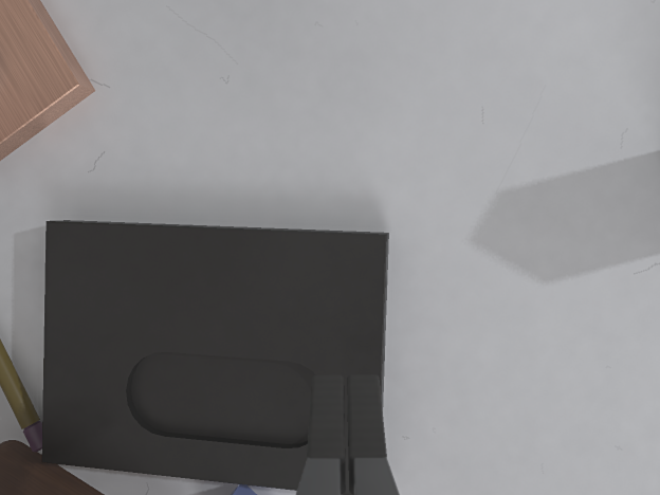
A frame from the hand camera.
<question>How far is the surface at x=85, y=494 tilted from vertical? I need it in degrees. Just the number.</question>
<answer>0</answer>
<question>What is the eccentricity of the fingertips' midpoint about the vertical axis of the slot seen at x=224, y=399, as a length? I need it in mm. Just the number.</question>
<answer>65</answer>
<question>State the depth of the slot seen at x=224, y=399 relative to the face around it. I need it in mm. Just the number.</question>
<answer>4</answer>
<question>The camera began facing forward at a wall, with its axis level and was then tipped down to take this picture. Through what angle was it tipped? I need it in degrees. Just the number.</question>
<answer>80</answer>
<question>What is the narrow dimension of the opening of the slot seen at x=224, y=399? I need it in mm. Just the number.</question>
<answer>36</answer>
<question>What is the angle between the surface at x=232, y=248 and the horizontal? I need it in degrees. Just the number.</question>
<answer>0</answer>
